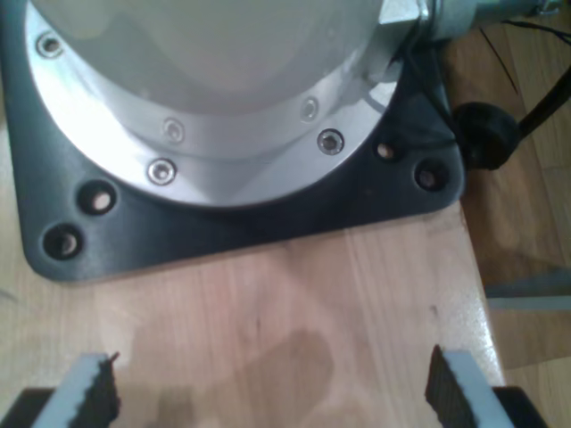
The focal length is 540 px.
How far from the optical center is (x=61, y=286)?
0.582ft

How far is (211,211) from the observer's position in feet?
0.588

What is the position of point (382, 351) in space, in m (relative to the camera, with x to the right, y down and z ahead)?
(0.032, 0.045, 0.182)

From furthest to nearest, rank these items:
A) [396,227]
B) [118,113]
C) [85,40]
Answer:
[396,227] → [118,113] → [85,40]

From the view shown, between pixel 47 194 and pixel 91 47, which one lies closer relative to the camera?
pixel 91 47

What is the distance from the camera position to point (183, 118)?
15.6cm

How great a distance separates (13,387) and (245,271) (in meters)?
0.080

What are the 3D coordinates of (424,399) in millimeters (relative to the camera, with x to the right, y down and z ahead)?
(45, 60, 181)

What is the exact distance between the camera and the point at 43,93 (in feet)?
0.558

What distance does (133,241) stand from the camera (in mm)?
178

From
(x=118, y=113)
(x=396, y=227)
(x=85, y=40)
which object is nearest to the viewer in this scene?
(x=85, y=40)

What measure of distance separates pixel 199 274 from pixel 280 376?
4.3 cm

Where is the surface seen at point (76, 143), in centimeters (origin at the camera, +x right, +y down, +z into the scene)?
(-6.5, -2.3, 16.9)

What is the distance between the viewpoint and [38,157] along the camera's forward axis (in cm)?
17.7

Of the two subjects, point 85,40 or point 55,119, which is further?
point 55,119

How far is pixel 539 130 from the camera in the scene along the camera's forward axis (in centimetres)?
102.6

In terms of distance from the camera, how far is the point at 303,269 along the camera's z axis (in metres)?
0.185

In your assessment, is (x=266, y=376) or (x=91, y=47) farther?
(x=266, y=376)

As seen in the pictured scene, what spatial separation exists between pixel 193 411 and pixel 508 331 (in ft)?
3.014

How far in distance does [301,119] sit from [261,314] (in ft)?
0.213

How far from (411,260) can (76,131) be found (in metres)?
0.117

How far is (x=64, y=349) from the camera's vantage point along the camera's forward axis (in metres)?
0.175

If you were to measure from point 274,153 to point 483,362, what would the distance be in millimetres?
99
